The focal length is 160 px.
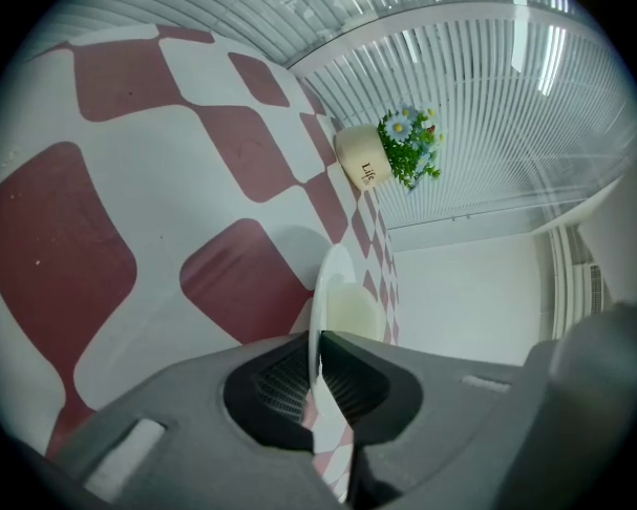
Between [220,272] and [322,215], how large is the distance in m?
0.12

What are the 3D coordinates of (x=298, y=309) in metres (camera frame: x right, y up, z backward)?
(-0.016, -0.043, -0.123)

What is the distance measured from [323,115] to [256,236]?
0.28m

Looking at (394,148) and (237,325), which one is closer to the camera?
(237,325)

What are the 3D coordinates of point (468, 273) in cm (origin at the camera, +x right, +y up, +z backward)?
(197.7, -23.8, -160.3)

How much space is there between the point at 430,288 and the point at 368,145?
7.638 ft

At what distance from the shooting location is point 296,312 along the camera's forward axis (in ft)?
0.40

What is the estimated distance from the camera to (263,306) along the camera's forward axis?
9.8 cm

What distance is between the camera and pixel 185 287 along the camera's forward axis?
2.46 inches

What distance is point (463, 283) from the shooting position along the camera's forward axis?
1643mm

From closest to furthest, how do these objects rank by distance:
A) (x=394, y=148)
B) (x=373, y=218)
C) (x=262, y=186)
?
(x=262, y=186)
(x=394, y=148)
(x=373, y=218)

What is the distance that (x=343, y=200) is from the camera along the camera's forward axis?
0.761 ft

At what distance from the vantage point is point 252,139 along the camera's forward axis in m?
0.11

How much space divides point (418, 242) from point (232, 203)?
6.160ft

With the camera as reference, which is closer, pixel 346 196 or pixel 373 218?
pixel 346 196

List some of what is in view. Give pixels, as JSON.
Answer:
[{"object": "blinds", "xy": [492, 114]}]

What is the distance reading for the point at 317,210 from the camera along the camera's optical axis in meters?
0.17

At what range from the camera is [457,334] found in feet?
5.36
